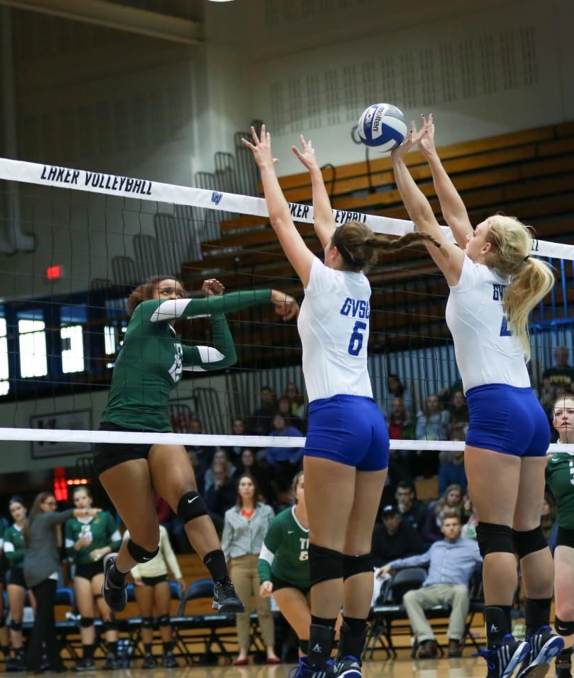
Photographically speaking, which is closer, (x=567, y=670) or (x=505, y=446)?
(x=505, y=446)

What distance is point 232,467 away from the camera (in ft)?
49.1

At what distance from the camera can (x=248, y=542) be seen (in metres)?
12.4

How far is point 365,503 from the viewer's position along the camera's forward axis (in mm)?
5126

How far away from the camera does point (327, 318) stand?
16.6 ft

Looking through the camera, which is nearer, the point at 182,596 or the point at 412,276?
the point at 182,596

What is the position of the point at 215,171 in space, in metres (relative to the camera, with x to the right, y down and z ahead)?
(-1.25, -2.92, 19.34)

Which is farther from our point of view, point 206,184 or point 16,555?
point 206,184

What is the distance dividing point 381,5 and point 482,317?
48.7 ft

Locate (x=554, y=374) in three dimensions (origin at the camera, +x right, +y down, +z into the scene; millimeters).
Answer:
(3058, 402, 12668)

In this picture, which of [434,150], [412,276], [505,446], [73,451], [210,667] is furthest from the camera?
[73,451]

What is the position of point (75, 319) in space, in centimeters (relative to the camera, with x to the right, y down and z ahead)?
(-393, -37, 2055)

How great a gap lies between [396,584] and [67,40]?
1292cm

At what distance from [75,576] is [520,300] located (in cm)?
901

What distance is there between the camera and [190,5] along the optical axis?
64.8ft

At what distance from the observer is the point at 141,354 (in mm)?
5943

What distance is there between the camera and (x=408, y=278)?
15.7 meters

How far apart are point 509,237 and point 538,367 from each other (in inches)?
97.3

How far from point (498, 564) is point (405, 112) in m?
14.7

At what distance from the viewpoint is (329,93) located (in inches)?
773

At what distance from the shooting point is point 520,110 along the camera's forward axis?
1780 centimetres

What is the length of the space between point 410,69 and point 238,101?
3249mm

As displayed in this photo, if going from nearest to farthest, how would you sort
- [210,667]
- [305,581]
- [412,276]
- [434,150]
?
[434,150], [305,581], [210,667], [412,276]
